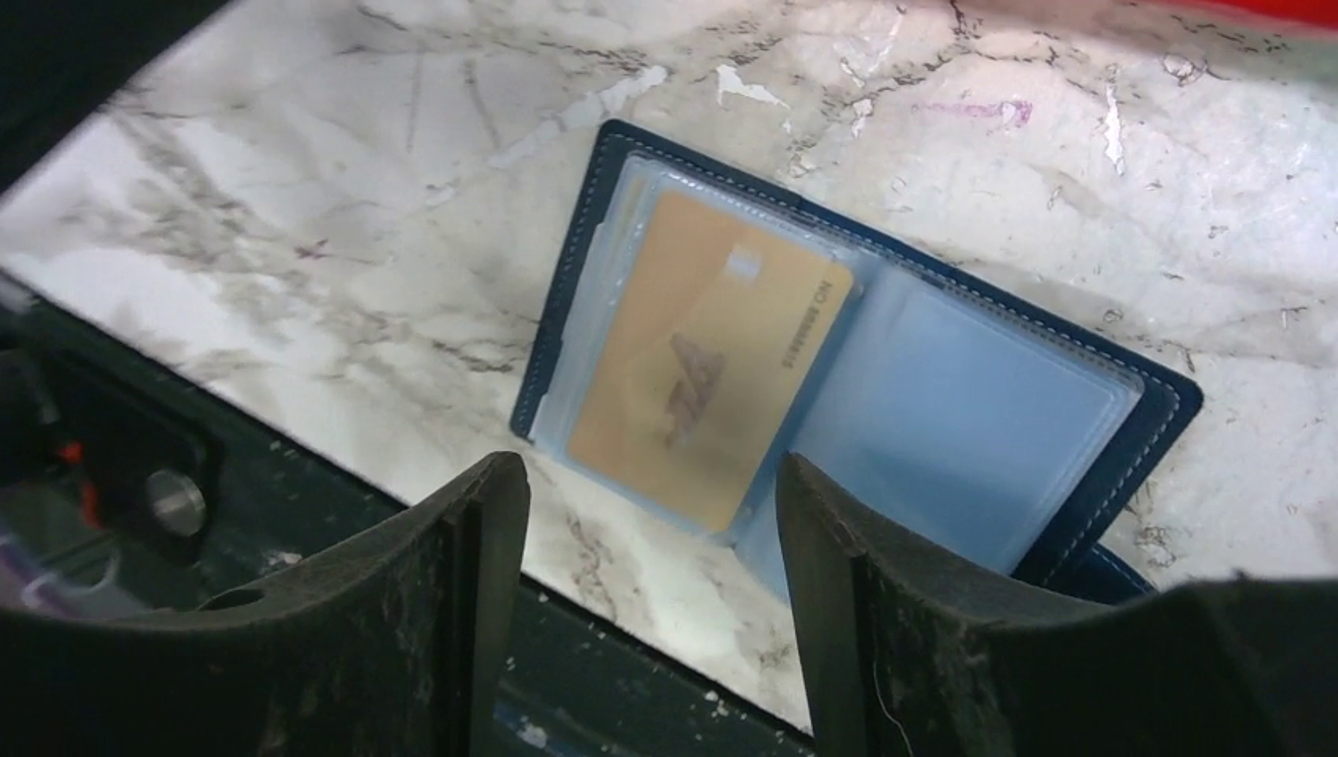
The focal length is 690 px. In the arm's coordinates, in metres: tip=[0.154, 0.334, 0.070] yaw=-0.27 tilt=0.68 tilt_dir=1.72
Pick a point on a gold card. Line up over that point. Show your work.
Gold card: pixel (702, 379)
Going straight down, the gripper lands at: (706, 409)
Gap right in the picture ≈ 0.000 m
Gap up in the picture ≈ 0.009 m
Picture right, in the arm's axes = (cos(yaw), sin(yaw)) = (cos(-0.27), sin(-0.27)) = (0.964, -0.267)
Picture up, in the arm's axes = (-sin(yaw), cos(yaw)) = (0.267, 0.964)
Move = gap right × picture right + gap up × picture up = 0.000 × (0.964, -0.267) + 0.009 × (0.267, 0.964) = (0.002, 0.009) m
New position = tip + move = (0.154, 0.334) + (0.002, 0.009) = (0.156, 0.343) m
Length of the move = √(0.002² + 0.009²) = 0.009 m
Lined up before moving (within 0.02 m)? 0.009 < 0.02, so yes
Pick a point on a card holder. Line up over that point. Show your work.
Card holder: pixel (979, 425)
Going straight down, the gripper lands at: (706, 409)
Gap right in the picture ≈ 0.070 m
Gap up in the picture ≈ 0.004 m
Picture right, in the arm's axes = (cos(yaw), sin(yaw)) = (cos(-0.27), sin(-0.27)) = (0.964, -0.267)
Picture up, in the arm's axes = (-sin(yaw), cos(yaw)) = (0.267, 0.964)
Move = gap right × picture right + gap up × picture up = 0.070 × (0.964, -0.267) + 0.004 × (0.267, 0.964) = (0.069, -0.015) m
New position = tip + move = (0.154, 0.334) + (0.069, -0.015) = (0.223, 0.319) m
Length of the move = √(0.069² + (-0.015)²) = 0.071 m
Lined up before moving (within 0.02 m)? 0.071 ≥ 0.02, so no
